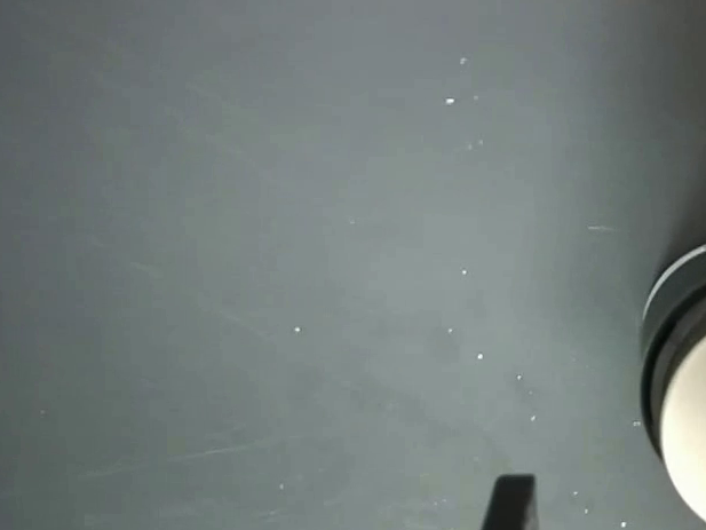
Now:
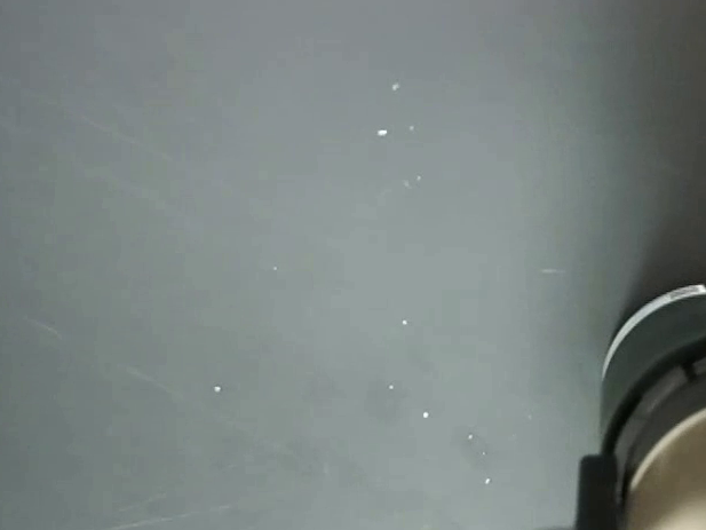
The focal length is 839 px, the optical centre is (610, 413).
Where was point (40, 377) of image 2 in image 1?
[143, 315]
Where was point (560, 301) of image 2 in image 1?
[603, 255]
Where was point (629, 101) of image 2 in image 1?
[670, 74]
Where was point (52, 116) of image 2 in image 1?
[163, 83]
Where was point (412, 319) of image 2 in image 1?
[471, 269]
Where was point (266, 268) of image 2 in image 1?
[343, 221]
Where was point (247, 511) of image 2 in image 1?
[319, 440]
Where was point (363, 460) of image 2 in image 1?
[423, 397]
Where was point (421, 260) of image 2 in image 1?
[481, 215]
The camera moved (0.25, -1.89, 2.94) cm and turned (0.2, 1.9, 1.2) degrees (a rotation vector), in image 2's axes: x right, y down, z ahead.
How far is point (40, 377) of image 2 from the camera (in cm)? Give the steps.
In image 1: (143, 315)
Lens distortion: small
With the camera's turn undone = (143, 315) rotated by (-0.2, -1.9, -1.2) degrees = (104, 326)
Shift in x = 104 - 40 = 64 px
Pixels from centre = 104 - 610 = -506 px
Depth = (focal length · move right - pixels from centre · move ahead) / shift = (839 · 0.25 - (-506) · 2.94) / 64 = (209.75 - (-1487.64)) / 64 = 1697.39 / 64 = 26.5 cm
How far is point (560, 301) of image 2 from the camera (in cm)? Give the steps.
In image 1: (603, 255)
Lens distortion: small
With the camera's turn undone = (603, 255) rotated by (-0.2, -1.9, -1.2) degrees = (572, 258)
Shift in y = 258 - 301 = -43 px
Pixels from centre = 258 - 413 = -155 px
Depth = (focal length · move down - pixels from centre · move ahead) / shift = (839 · (-1.89) - (-155) · 2.94) / (-43) = (-1585.71 - (-455.7)) / (-43) = -1130.01 / (-43) = 26.3 cm
